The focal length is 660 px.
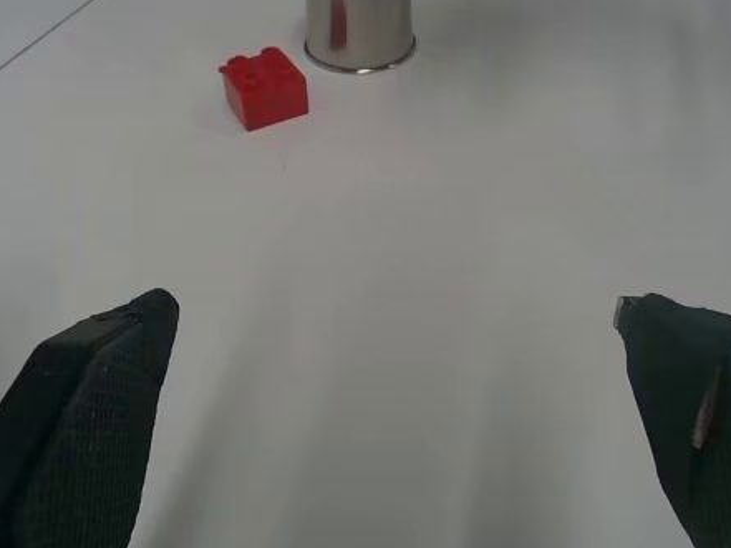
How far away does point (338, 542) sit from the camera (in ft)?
0.539

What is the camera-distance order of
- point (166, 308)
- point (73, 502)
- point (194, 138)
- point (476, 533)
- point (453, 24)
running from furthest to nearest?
1. point (453, 24)
2. point (194, 138)
3. point (476, 533)
4. point (166, 308)
5. point (73, 502)

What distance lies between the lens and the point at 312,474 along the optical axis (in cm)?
17.7

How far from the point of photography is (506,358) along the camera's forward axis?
20.2cm

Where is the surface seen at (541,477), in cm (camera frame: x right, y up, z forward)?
(4.6, -5.4, 17.5)

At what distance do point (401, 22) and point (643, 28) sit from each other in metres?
0.136

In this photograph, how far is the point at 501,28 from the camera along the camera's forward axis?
1.153 ft

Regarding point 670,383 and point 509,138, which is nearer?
point 670,383

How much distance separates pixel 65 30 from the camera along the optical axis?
35.8 centimetres

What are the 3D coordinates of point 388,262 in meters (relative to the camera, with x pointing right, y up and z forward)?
(0.008, 0.004, 0.231)

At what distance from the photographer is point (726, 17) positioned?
0.363 meters

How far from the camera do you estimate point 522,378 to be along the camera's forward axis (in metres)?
0.197

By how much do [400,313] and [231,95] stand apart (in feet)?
0.466

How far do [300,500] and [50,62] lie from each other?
278 mm

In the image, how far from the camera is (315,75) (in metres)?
0.319

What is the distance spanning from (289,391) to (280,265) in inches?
2.07

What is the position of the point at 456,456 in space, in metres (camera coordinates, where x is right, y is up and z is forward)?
(0.025, -0.050, 0.180)

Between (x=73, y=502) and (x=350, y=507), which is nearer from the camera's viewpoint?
(x=73, y=502)

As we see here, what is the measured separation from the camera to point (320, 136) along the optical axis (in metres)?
0.285

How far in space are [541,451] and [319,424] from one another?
0.202 ft

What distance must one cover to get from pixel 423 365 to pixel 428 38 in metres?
0.210

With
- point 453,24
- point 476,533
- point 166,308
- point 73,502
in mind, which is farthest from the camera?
point 453,24

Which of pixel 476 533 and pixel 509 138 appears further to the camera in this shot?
pixel 509 138
